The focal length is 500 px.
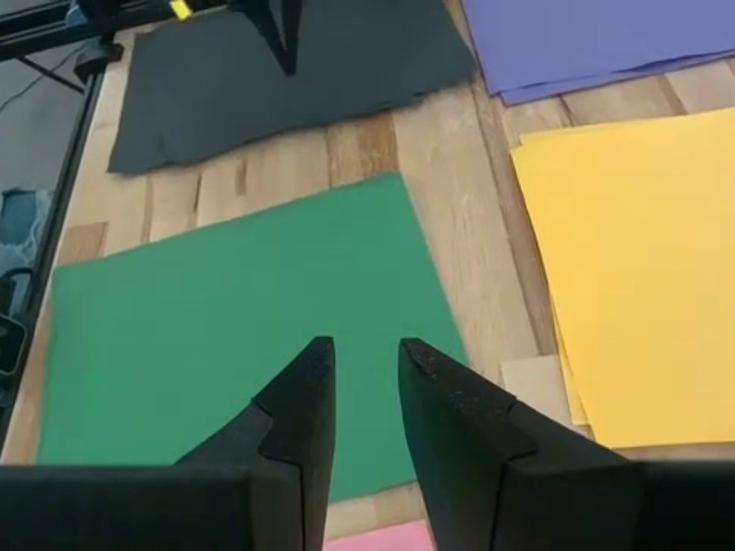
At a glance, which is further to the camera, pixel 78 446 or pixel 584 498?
pixel 78 446

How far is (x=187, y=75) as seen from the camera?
523 mm

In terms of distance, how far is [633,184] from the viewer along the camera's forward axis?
0.375 metres

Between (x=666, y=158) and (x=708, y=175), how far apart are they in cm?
2.9

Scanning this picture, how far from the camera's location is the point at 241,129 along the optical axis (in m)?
0.467

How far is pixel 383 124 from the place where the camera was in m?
0.444

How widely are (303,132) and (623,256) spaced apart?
0.280 m

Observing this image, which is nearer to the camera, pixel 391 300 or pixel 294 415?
pixel 294 415

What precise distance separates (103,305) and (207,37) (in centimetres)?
33.5

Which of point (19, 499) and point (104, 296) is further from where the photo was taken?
point (104, 296)

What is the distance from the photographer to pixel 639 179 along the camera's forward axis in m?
0.376

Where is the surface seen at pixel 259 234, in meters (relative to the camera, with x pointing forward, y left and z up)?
(0.405, 0.089, 0.033)

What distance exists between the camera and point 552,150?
401mm

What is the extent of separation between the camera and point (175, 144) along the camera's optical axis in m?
0.473

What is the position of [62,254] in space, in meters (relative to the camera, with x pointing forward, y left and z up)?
(0.430, 0.278, 0.019)

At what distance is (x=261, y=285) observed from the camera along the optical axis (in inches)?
15.00

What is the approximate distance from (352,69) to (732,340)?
37.3cm

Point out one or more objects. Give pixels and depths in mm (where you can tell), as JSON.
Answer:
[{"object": "yellow sheet", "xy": [680, 260], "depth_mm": 341}, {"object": "green sheet", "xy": [222, 328], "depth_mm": 367}, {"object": "black sheet", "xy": [279, 80]}]
